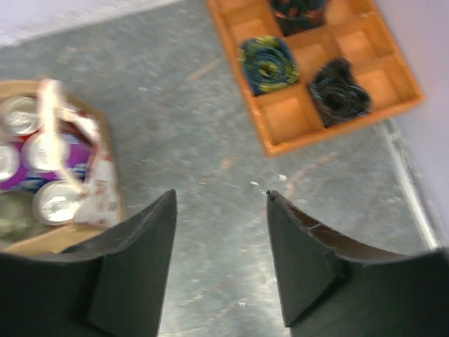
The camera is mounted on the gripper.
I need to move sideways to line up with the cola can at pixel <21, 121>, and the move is 0.262 metres to the left.
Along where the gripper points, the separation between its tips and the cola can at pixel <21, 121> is 0.192 metres.
